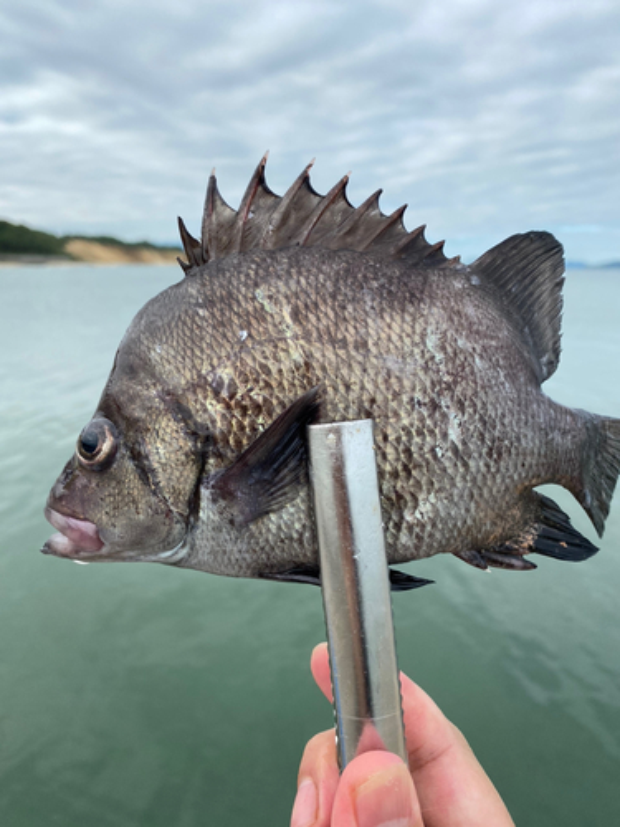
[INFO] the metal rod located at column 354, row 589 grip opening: 1.6cm.
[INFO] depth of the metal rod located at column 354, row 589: 17.4cm.
